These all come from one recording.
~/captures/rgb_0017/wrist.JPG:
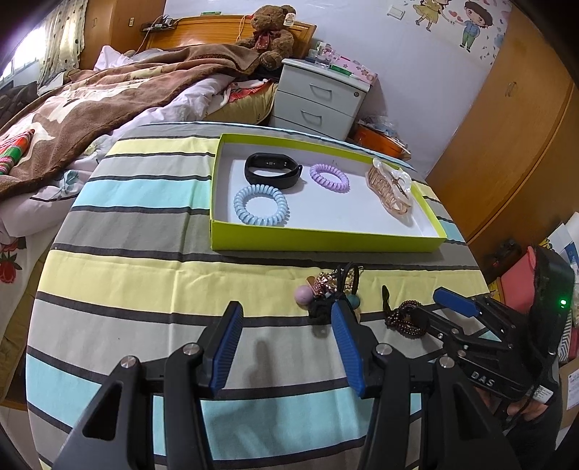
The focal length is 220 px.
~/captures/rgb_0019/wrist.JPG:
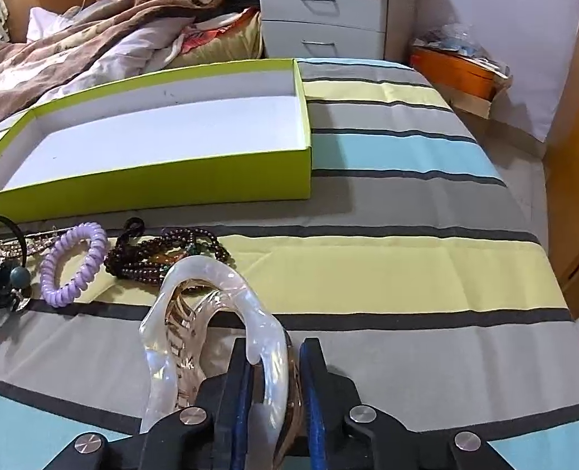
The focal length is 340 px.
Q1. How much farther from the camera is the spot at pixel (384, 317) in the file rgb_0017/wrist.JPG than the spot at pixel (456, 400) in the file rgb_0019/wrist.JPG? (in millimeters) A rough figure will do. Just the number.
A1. 68

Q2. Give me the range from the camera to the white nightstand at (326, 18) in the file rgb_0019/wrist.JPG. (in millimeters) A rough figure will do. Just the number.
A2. 813

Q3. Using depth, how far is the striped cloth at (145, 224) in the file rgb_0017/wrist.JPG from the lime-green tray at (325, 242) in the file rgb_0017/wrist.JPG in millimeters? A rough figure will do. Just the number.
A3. 160

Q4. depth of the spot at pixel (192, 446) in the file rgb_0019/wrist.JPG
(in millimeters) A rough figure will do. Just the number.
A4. 64

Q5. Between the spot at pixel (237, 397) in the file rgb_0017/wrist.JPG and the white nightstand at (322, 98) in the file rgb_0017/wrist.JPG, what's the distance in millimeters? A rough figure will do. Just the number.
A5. 1032

